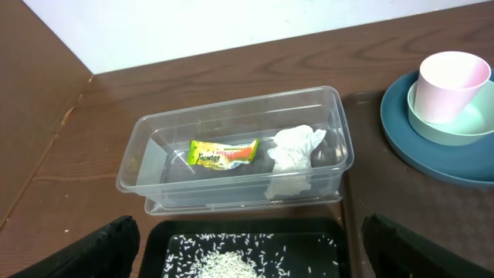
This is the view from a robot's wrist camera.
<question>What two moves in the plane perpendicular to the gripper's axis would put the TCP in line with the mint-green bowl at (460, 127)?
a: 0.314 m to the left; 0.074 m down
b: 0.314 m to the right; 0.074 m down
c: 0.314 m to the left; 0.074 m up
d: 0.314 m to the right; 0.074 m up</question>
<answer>b</answer>
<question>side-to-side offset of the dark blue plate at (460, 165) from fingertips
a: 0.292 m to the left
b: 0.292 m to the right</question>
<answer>b</answer>
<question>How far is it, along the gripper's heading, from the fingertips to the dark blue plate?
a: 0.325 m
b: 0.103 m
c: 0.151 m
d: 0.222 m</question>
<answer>d</answer>
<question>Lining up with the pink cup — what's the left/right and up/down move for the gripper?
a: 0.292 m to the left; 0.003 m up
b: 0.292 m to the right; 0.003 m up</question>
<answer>b</answer>
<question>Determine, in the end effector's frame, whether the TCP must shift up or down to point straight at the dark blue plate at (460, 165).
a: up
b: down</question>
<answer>b</answer>
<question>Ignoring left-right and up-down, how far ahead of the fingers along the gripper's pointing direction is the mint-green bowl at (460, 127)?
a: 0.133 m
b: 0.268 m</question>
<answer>b</answer>
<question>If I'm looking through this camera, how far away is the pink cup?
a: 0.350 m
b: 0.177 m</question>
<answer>a</answer>
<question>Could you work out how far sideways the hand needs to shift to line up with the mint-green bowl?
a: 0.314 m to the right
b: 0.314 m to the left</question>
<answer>a</answer>
